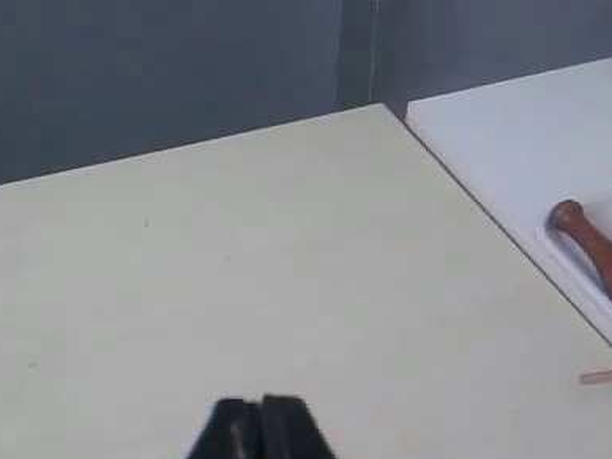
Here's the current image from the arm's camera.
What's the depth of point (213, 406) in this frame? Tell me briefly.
483mm.
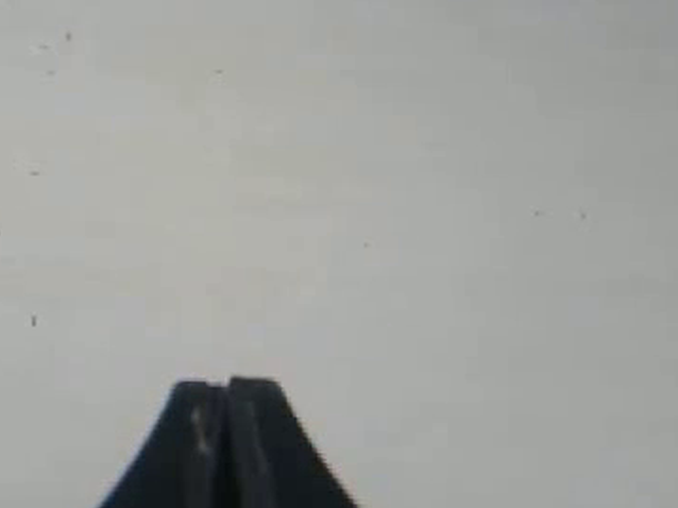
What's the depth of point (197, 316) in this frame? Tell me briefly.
348mm.
